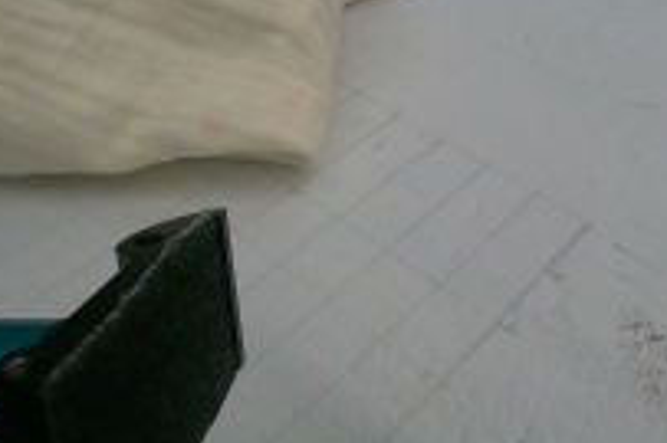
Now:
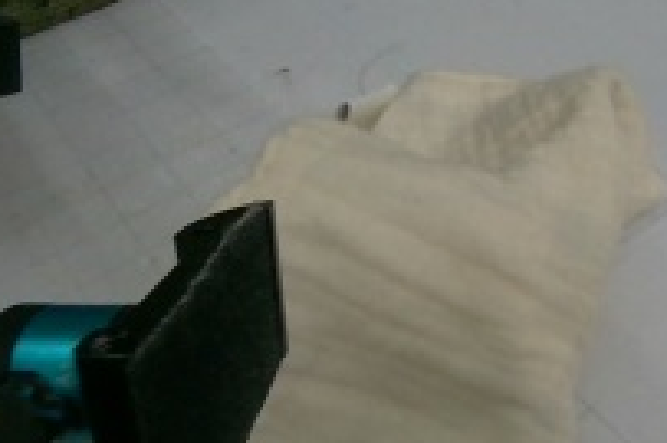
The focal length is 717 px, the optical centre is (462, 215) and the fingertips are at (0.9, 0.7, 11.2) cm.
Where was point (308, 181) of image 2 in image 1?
out of view
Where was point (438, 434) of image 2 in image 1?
[216, 60]
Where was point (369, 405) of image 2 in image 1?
[158, 44]
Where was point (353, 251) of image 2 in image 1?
out of view
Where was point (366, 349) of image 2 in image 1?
out of view
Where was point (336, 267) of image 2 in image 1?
out of view
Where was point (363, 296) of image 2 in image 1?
out of view
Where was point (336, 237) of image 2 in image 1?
out of view
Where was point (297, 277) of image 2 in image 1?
out of view
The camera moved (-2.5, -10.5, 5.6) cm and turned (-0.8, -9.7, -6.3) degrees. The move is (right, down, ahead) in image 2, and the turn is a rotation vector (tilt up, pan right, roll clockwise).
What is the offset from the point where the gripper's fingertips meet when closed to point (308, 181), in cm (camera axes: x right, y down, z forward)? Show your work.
Same point in image 1: out of view, so can't triangulate
Estimated depth ≈ 15.8 cm
Right of the camera = (x − centre x) × depth / focal length = (308 − 462) × 15.8 / 717 = -3.4 cm
Down from the camera = (y − centre y) × depth / focal length = (181 − 215) × 15.8 / 717 = -0.7 cm
From the fingertips = (right, down, depth) − fingertips = (-3.4, -0.7, 15.8) − (0.9, 0.7, 11.2) = (-4.3, -1.4, 4.6) cm
Between the fingers? no
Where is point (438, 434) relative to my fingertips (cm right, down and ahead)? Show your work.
Same point in image 1: (216, 60)
Lens distortion: small
Corrected for the turn = (216, 60) rotated by (0.8, 9.7, 6.3) degrees = (363, 37)
Shift in y = 37 − 434 = -397 px
Pixels from centre = 37 − 215 = -178 px
Depth = (focal length × move down − pixels from centre × move ahead) / shift = (717 × (-10.5) − (-178) × 5.6) / (-397) = (-7528.5 − (-996.8)) / (-397) = -6531.7 / (-397) = 16.5 cm
Right of the camera = (x − centre x) × depth / focal length = (438 − 462) × 16.5 / 717 = -0.6 cm
Down from the camera = (y − centre y) × depth / focal length = (434 − 215) × 16.5 / 717 = 5.0 cm
From the fingertips = (right, down, depth) − fingertips = (-0.6, 5.0, 16.5) − (0.9, 0.7, 11.2) = (-1.5, 4.3, 5.3) cm
Between the fingers? no
